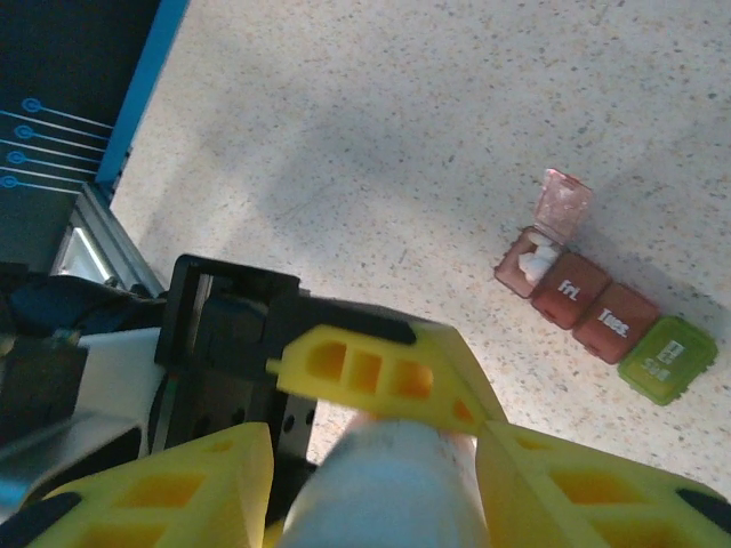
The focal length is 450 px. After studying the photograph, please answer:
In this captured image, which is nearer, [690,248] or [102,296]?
[102,296]

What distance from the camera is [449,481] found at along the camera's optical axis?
0.087 meters

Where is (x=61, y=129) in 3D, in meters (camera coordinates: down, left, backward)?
(-0.194, 0.398, -0.576)

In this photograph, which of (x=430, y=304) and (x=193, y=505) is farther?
(x=430, y=304)

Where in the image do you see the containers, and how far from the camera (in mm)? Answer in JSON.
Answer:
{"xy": [594, 314], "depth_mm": 242}

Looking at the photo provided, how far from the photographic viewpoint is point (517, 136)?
0.953 feet

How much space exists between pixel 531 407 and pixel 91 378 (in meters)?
0.249

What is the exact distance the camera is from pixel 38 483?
71 mm

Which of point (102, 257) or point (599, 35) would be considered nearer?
point (599, 35)

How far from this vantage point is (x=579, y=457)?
7.2 centimetres

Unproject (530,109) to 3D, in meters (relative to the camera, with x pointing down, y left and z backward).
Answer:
(-0.109, -0.105, -0.286)

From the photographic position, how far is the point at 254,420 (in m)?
0.148

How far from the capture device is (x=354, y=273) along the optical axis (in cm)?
36.2

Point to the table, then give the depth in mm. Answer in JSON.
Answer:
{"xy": [377, 137], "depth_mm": 353}

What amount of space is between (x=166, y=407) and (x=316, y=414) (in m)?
0.262

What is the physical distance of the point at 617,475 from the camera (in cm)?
6.8

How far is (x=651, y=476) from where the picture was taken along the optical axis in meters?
0.066

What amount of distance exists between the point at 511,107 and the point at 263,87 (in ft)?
0.816

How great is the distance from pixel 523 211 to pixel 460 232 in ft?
0.146
